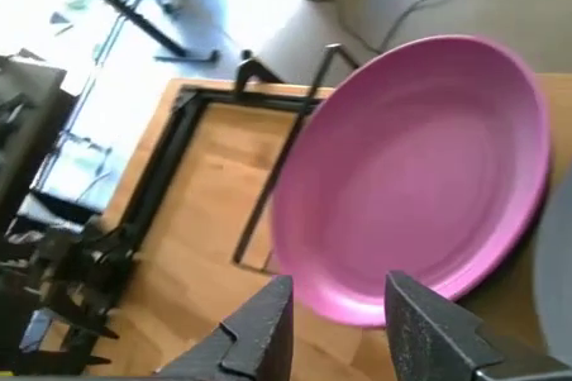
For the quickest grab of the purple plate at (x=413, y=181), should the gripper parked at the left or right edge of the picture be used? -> Right
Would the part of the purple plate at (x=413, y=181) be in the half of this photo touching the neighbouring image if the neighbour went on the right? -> Yes
